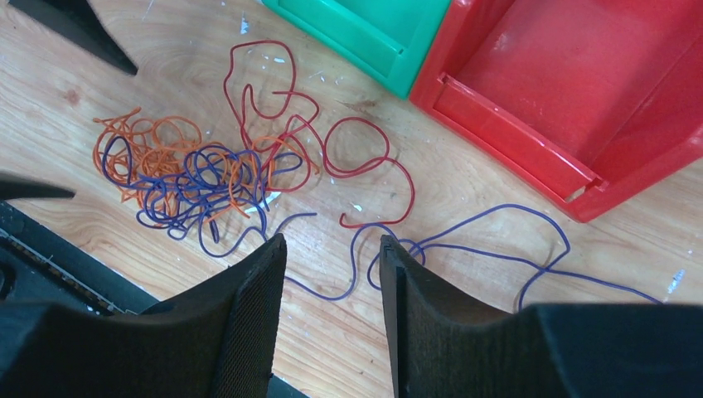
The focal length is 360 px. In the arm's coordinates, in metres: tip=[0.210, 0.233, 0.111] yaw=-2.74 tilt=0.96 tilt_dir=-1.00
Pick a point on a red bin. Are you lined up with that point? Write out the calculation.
Red bin: pixel (559, 79)
Where the gripper would land if it went straight down: (372, 235)
Offset right in the picture ≈ 0.118 m
Offset up in the picture ≈ 0.099 m
Picture right, in the arm's axes = (cos(yaw), sin(yaw)) = (cos(-2.74), sin(-2.74)) = (-0.920, -0.391)
Picture up, in the arm's axes = (-sin(yaw), cos(yaw)) = (0.391, -0.920)
Move = offset right × picture right + offset up × picture up = 0.118 × (-0.920, -0.391) + 0.099 × (0.391, -0.920) = (-0.070, -0.137) m
Goal = tip + move = (0.210, 0.233) + (-0.070, -0.137) = (0.140, 0.096) m
Distance to move = √((-0.070)² + (-0.137)²) = 0.154 m
Lined up (within 0.02 m)? 0.154 ≥ 0.02, so no
